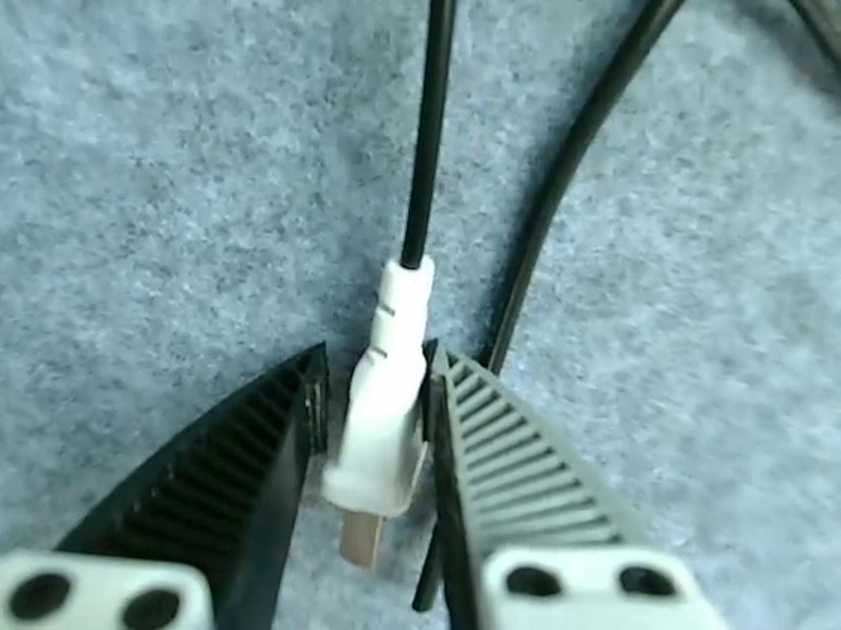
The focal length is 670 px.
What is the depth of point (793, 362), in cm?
11.9
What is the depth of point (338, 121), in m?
0.104
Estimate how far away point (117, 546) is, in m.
0.081
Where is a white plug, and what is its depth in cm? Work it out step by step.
Location: (370, 479)
Edge pixels: (349, 397), (419, 418)
Span in pixels = √((419 − 349)² + (418 − 397)²) = 73 px
Physical span ≈ 1.2 cm
Distance from the camera = focal length × physical span ÷ span in pixels = 670 × 1.2 ÷ 73 = 11.0 cm
